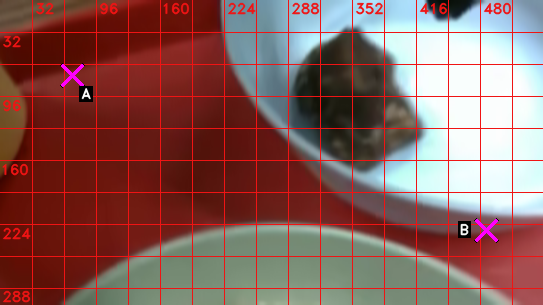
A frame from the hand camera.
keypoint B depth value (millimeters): 130
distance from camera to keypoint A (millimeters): 179
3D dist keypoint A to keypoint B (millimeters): 150
